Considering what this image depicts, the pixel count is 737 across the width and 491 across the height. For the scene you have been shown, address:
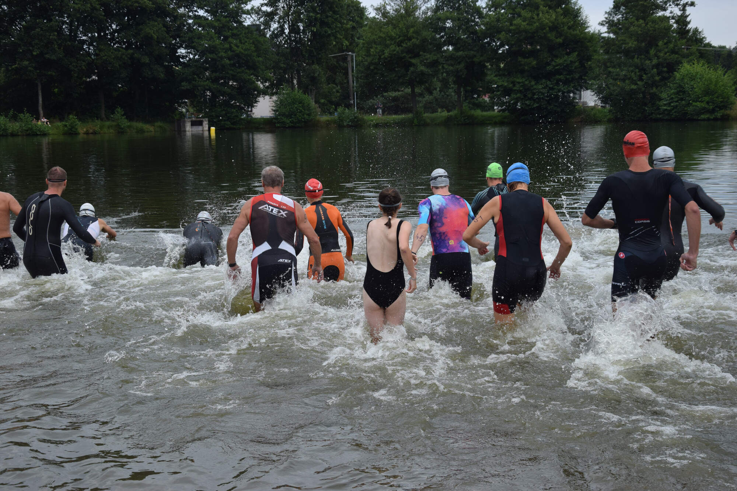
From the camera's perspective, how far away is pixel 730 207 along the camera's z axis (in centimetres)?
1470

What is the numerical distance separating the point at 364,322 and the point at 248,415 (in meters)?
2.05

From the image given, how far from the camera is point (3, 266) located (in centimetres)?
915

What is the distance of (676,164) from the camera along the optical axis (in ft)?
76.3

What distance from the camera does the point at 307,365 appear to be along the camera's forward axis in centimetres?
616

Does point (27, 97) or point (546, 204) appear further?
point (27, 97)

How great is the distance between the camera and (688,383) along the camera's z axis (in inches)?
213

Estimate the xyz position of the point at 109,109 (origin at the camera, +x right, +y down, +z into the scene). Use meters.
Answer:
(-28.29, -14.84, 66.31)

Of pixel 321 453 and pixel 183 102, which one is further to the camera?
pixel 183 102

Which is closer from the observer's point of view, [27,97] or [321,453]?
[321,453]

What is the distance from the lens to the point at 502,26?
210 feet

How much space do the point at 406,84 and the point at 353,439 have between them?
6979 centimetres

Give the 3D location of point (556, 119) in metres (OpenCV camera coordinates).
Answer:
(19.69, -13.15, 63.41)

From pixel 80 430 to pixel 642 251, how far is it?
5109mm

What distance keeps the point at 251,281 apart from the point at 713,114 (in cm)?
5982

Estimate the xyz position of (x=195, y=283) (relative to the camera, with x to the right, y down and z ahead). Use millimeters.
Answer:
(-2712, 594, 9477)

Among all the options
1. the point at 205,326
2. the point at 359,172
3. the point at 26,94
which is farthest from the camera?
the point at 26,94

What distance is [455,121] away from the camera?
64.9 m

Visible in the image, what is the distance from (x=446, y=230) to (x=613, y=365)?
2.45 metres

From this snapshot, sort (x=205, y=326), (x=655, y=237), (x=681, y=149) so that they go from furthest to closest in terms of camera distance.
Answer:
(x=681, y=149), (x=205, y=326), (x=655, y=237)

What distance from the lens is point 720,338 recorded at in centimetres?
662

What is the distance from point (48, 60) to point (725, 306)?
64.9 metres

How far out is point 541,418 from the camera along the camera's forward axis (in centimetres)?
490
